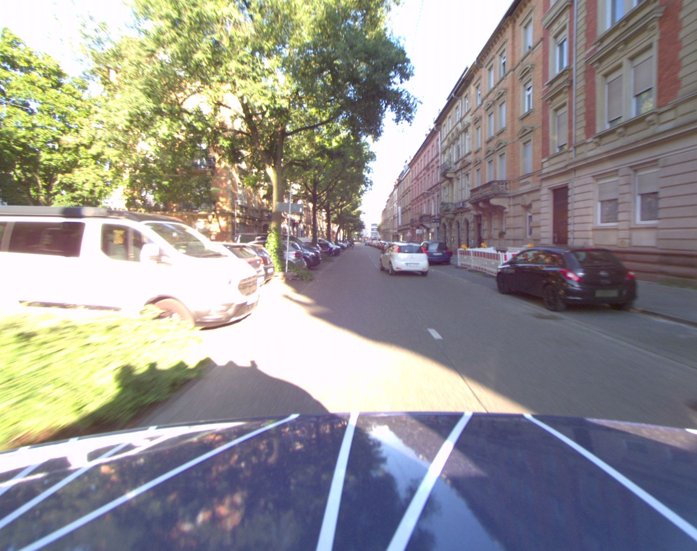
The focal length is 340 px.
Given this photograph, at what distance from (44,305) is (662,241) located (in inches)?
594

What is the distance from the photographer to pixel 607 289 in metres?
6.83

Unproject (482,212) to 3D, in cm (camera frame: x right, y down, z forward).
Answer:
(988, -471, 2410)

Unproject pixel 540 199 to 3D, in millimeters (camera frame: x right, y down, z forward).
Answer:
(9988, -3976, 16960)

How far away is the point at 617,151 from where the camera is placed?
11244mm

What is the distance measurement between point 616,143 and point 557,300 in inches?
339

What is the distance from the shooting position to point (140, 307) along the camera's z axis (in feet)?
16.8

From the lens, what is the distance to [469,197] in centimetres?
2815

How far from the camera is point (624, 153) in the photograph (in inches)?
434

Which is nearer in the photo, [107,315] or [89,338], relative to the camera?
[89,338]

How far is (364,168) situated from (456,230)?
41.4 feet

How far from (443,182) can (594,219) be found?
25655mm

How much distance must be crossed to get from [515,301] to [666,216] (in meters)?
5.46

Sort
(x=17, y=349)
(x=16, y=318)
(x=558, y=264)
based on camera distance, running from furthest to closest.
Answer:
(x=558, y=264), (x=16, y=318), (x=17, y=349)

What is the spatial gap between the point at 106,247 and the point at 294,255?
10.5 meters

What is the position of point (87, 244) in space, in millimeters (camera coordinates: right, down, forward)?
(-3956, -492, 5170)

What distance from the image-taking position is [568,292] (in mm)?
7041

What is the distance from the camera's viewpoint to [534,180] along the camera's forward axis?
17.6 meters

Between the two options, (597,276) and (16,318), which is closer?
(16,318)

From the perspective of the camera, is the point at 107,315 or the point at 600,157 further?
the point at 600,157

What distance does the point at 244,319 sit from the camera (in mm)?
5928

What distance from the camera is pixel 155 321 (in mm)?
4874

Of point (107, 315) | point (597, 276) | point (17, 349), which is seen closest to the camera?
point (17, 349)
